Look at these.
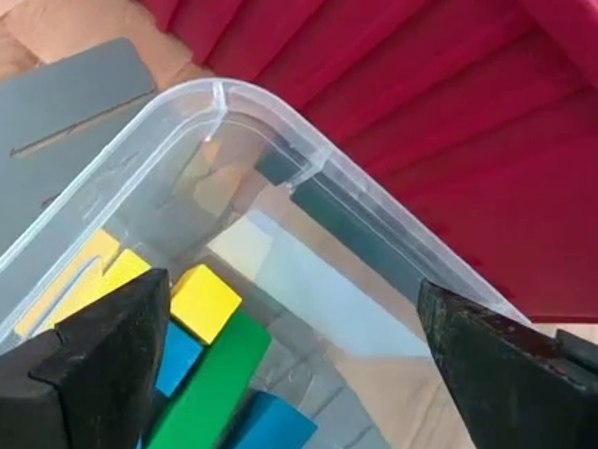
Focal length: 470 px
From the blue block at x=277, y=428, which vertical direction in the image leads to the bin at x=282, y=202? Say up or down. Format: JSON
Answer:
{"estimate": "up"}
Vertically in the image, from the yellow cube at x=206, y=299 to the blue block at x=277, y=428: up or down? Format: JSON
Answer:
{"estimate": "down"}
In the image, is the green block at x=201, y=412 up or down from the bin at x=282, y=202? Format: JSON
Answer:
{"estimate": "down"}
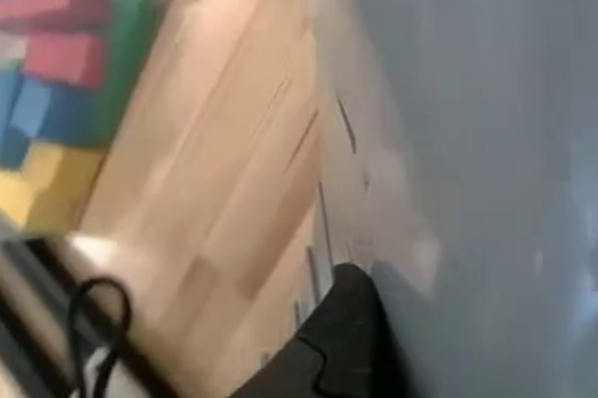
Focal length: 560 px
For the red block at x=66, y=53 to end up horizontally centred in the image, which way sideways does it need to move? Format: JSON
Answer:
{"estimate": "right"}
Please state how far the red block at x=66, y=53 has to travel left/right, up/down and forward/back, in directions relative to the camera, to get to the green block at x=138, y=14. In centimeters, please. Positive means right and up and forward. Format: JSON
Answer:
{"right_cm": 3.2, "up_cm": 3.0, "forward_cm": 2.4}
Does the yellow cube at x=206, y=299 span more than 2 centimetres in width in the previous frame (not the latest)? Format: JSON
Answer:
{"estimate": true}
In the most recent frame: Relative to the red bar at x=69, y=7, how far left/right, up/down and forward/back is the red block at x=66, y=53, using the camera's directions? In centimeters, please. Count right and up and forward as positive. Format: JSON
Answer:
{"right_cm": -0.7, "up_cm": -2.2, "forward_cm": 1.2}
